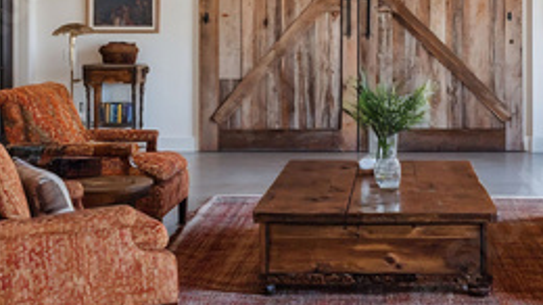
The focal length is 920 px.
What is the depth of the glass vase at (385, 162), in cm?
461.3
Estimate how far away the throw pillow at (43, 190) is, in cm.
358.0
